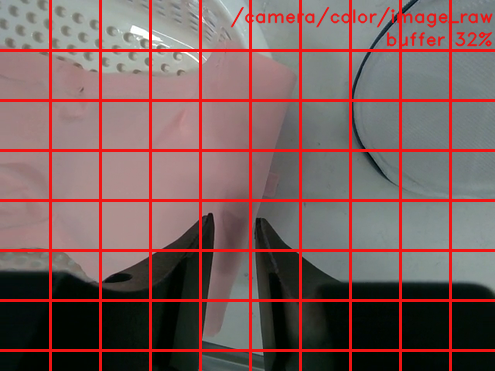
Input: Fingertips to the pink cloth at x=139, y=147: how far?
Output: roughly 0.110 metres
